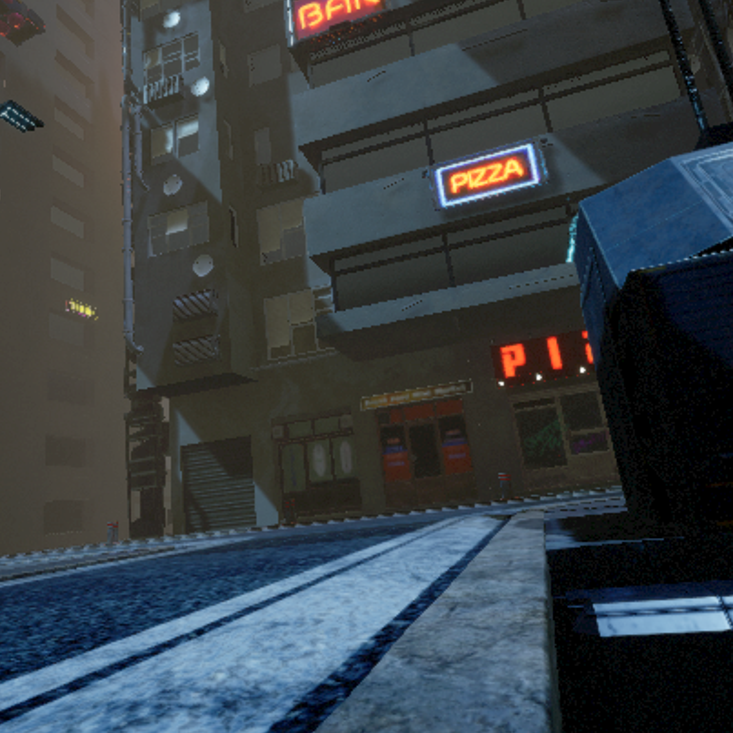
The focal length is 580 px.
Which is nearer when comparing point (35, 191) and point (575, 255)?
point (575, 255)

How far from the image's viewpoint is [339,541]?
5097 mm

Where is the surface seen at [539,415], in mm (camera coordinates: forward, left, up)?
(14815, -4332, -1209)

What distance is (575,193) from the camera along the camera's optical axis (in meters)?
12.3

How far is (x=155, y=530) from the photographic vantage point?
16.8 metres

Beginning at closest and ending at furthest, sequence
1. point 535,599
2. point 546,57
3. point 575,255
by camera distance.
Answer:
point 535,599, point 575,255, point 546,57

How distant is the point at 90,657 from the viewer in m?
1.40

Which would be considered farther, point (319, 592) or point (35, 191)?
point (35, 191)

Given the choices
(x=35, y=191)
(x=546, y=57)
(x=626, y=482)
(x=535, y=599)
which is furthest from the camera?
(x=35, y=191)

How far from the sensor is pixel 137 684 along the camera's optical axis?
1.10 meters

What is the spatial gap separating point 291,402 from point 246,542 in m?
9.45

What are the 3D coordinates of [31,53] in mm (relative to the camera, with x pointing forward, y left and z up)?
(28925, 17215, 16113)

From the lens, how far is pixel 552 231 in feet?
41.0

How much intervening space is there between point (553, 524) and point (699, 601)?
198 centimetres

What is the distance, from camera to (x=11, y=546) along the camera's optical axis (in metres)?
23.4

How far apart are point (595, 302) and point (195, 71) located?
17.8 meters

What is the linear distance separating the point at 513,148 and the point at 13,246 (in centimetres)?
2339

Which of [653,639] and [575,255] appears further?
[575,255]

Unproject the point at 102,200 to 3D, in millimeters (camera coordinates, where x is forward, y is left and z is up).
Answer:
(32481, 15055, 9478)

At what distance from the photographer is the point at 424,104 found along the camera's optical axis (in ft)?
44.4

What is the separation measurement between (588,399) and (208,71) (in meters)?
14.7

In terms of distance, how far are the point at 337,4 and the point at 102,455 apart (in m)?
23.7

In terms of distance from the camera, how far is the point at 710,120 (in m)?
11.7
